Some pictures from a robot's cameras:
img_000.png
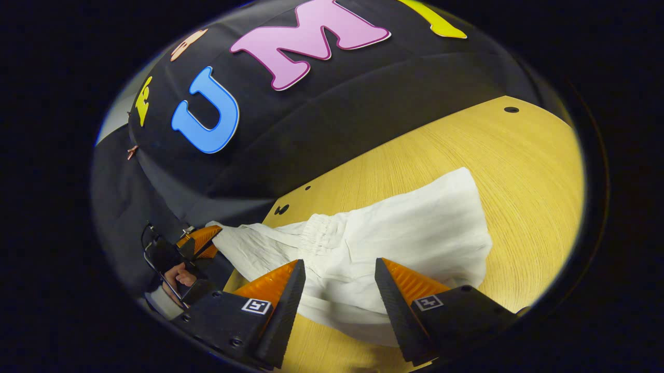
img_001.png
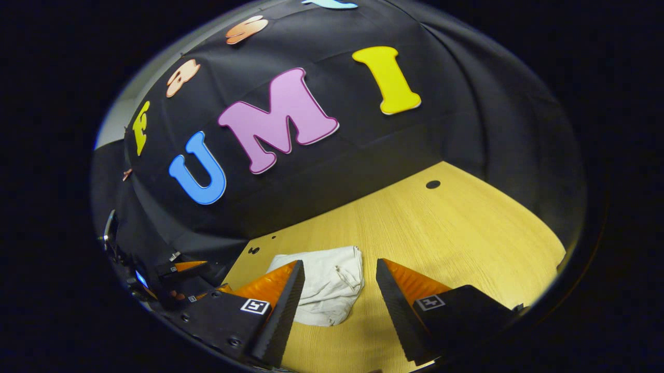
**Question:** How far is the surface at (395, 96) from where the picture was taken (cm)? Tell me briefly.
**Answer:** Depth: 46.3 cm.

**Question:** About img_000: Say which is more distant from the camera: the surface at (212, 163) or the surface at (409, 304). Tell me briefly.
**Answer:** The surface at (212, 163) is deeper.

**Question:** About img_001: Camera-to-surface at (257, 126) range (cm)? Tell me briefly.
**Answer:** Looks like 49.3 cm.

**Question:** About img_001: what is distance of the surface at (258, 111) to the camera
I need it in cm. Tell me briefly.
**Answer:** Estimated at 46.4 cm.

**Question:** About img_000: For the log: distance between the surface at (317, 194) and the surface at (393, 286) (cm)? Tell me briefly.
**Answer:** About 45.1 cm, straight-line.

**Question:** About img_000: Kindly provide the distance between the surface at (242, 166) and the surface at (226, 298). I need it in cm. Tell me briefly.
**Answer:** It's about 62.7 cm.

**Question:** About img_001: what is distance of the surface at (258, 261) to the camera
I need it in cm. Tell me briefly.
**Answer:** Approximately 64.4 cm.

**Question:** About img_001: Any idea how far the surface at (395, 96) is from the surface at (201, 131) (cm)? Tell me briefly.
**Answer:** approx 76.3 cm

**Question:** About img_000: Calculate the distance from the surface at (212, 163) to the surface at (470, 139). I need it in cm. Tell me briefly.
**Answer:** Roughly 89.0 cm.

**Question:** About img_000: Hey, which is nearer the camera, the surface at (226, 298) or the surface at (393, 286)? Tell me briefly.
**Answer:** The nearer one is the surface at (226, 298).

